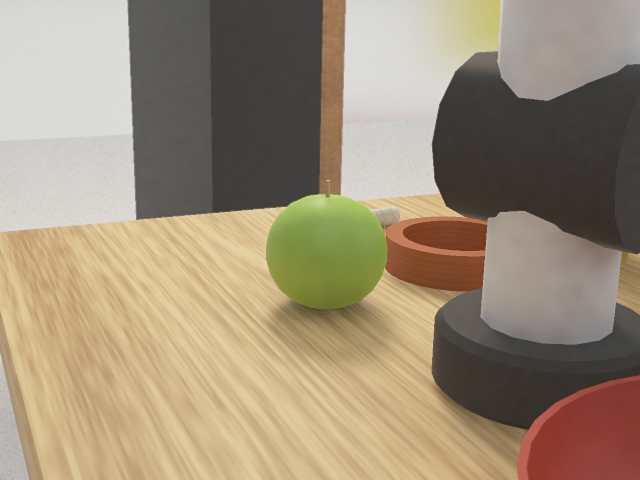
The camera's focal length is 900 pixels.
Camera-to-point at x=462, y=269 range?
A) 0.387 m
B) 0.575 m
B) 0.575 m

Please compute the straight-line distance between the point at x=344, y=233 and the point at x=636, y=18.
A) 0.201 m
B) 1.610 m
C) 0.805 m
D) 0.402 m
A) 0.201 m

distance from camera to the point at x=344, y=233?
A) 0.118 m
B) 0.245 m
C) 0.510 m
C) 0.510 m

What distance separates the point at x=97, y=144 from the camera?
A) 4.594 m
B) 2.190 m
C) 1.044 m
A) 4.594 m

From the camera's point of view, which is nearer: the point at x=545, y=153 or the point at x=475, y=231?
A) the point at x=475, y=231
B) the point at x=545, y=153
B) the point at x=545, y=153

Depth to the point at x=636, y=18, please.
A) 0.373 m
B) 0.175 m
A) 0.373 m

Any idea how far the point at x=545, y=153 is from the point at x=475, y=231?
A) 0.042 m
B) 0.149 m
C) 0.280 m
D) 0.079 m
C) 0.280 m

